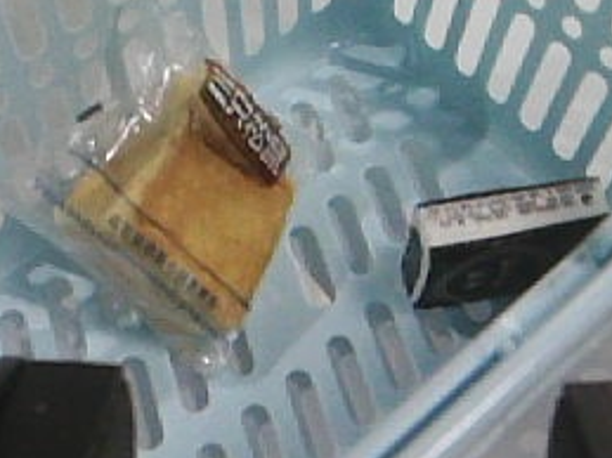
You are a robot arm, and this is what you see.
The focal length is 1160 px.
Need to know if pixel (362, 456) is further from the camera than pixel (376, 270). Return a boolean. False
Need to know if pixel (409, 430) is further from the camera than pixel (256, 197). Return a boolean. False
Need to know if pixel (133, 34) is further from the camera than pixel (435, 393). Return a boolean. True
Measure the straight-line distance from pixel (133, 34) to pixel (409, 430). I need it in m. 0.231
Distance of pixel (69, 440) from the lens (m)? 0.100
Please determine how far apart pixel (256, 197) and pixel (362, 456) are. I need it in m. 0.205
